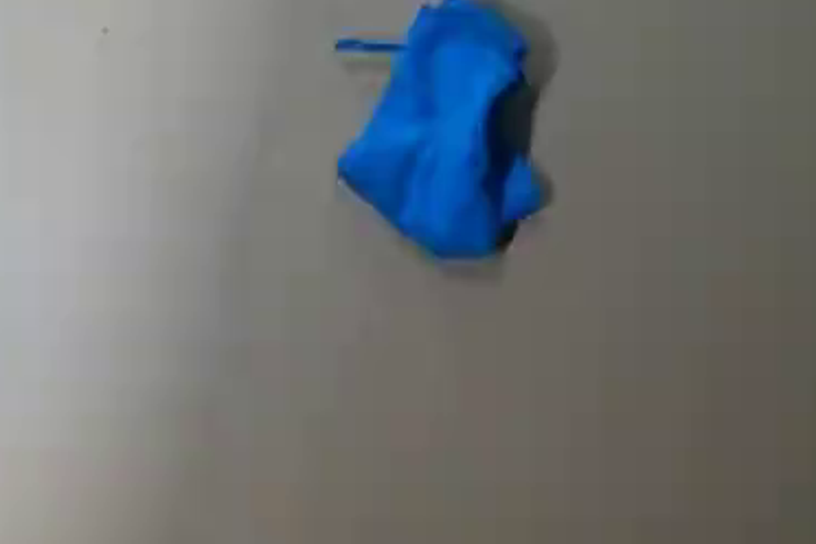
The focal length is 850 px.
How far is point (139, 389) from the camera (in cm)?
61.9
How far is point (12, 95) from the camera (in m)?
0.580
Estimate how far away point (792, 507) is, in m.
0.620
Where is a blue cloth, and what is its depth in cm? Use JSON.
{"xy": [424, 161], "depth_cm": 55.7}
